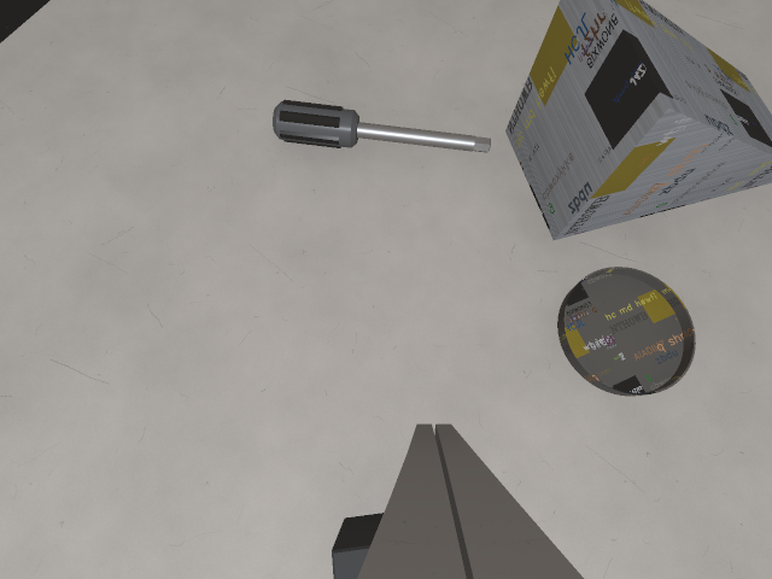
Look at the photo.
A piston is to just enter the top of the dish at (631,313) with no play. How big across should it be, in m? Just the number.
0.07

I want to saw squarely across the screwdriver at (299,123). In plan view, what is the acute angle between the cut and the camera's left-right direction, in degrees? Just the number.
88

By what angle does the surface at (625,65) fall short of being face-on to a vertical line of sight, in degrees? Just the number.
90

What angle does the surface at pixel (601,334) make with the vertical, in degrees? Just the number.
90

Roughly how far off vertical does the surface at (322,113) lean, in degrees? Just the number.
84

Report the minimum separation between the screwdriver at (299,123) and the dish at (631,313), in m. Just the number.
0.09

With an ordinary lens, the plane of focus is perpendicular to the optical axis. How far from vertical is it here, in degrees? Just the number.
71

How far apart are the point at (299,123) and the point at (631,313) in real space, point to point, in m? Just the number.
0.22

